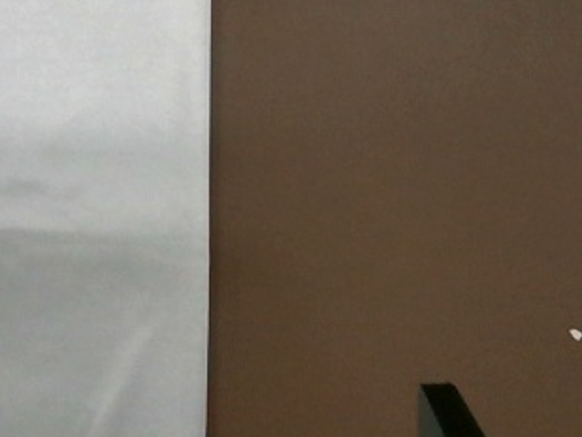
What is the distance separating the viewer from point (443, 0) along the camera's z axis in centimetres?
54.5

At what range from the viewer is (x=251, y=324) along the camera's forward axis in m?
0.59

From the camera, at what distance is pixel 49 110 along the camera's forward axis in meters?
0.55

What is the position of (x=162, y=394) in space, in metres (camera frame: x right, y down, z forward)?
(-0.103, 0.139, 0.596)

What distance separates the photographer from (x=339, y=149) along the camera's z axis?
56.5 cm

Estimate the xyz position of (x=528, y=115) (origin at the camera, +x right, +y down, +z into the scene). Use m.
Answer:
(0.182, -0.080, 0.564)

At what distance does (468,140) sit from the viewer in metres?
0.57

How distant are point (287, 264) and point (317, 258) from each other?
24mm

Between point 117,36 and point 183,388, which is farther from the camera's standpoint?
point 183,388

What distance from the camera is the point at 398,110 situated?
1.839 feet

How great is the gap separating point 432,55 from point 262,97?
134 millimetres

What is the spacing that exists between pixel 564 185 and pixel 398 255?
0.457 feet

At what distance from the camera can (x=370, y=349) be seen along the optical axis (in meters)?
0.60

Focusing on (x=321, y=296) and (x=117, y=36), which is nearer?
(x=117, y=36)

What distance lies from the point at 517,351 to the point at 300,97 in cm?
26.5

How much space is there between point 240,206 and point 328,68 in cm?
12.7

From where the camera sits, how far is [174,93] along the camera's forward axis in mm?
550

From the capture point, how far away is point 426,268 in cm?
58.6

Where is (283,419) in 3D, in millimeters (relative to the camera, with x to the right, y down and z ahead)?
(-7, 159, 607)

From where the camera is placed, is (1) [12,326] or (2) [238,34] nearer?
(2) [238,34]

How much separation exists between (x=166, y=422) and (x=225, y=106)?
0.844 ft
